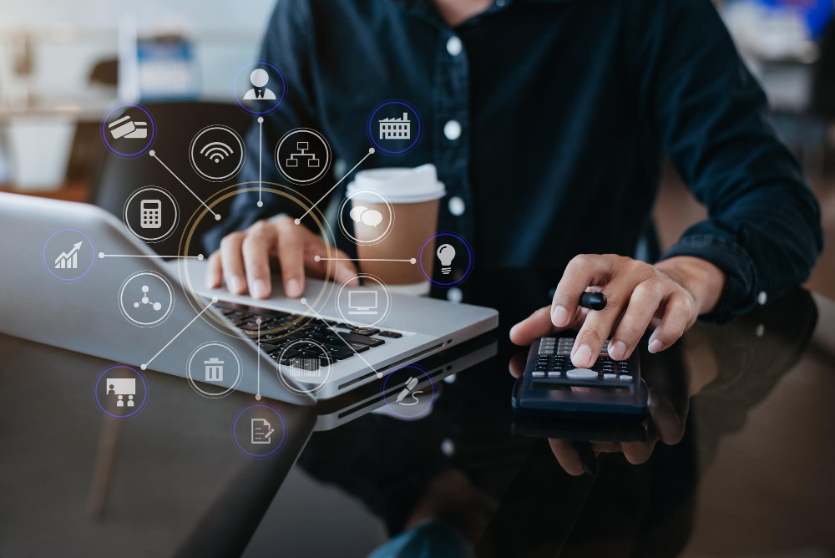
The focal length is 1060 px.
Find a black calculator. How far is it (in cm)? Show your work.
Pixel: (579, 383)
Opposite edges: (518, 378), (645, 392)
Span in pixels = √((645 - 518)² + (392 - 378)²) = 128 px
True span ≈ 9.9 cm
Depth = focal length · true span / span in pixels = 1060 · 9.9 / 128 = 82.0 cm
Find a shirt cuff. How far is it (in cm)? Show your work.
Pixel: (731, 270)
Opposite edges: (696, 235), (749, 309)
Span in pixels = √((749 - 696)² + (309 - 235)²) = 91 px
True span ≈ 9.0 cm
Depth = focal length · true span / span in pixels = 1060 · 9.0 / 91 = 104.8 cm
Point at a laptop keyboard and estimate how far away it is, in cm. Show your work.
Pixel: (303, 334)
Opposite edges: (218, 309), (402, 336)
Span in pixels = √((402 - 218)² + (336 - 309)²) = 186 px
True span ≈ 16.1 cm
Depth = focal length · true span / span in pixels = 1060 · 16.1 / 186 = 91.8 cm
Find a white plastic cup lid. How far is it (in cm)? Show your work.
Pixel: (397, 185)
Opposite edges: (348, 186), (442, 184)
Span in pixels = √((442 - 348)² + (186 - 184)²) = 94 px
True span ≈ 9.1 cm
Depth = focal length · true span / span in pixels = 1060 · 9.1 / 94 = 102.6 cm
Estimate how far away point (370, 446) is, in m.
0.770
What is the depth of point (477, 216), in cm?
136.7
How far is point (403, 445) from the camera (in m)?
0.772
